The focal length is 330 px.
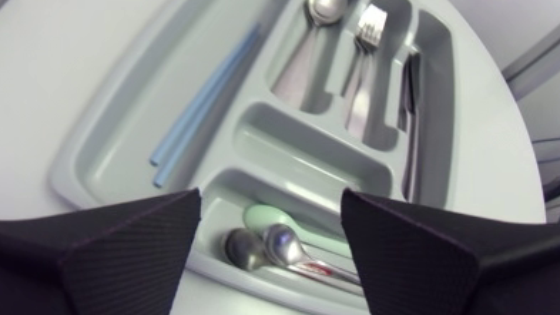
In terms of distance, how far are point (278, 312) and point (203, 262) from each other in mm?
75

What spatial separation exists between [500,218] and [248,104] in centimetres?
34.9

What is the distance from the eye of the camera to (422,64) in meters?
0.376

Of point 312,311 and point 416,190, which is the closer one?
point 312,311

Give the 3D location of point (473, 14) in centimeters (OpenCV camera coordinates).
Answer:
(47.3, -32.6, 62.4)

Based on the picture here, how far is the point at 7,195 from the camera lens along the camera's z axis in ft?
0.555

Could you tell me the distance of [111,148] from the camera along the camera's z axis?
0.209 meters

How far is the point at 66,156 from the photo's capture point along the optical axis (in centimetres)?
16.7

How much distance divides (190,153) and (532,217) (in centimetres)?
47.6

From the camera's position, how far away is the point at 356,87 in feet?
1.026

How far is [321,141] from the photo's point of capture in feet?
0.772

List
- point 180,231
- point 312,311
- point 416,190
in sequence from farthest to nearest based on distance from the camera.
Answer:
point 416,190 > point 312,311 > point 180,231

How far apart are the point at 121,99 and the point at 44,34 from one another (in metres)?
0.122

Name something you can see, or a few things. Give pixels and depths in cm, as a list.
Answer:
- big spoon [322,4]: 32.5 cm
- small spoons [275,247]: 21.3 cm
- organizer [117,123]: 20.9 cm

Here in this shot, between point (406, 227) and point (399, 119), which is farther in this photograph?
point (399, 119)

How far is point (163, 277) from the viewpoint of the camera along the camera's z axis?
0.278 feet

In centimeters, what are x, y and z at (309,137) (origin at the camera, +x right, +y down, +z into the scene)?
(2.2, -1.4, 23.5)

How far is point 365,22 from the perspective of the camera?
34.5 centimetres
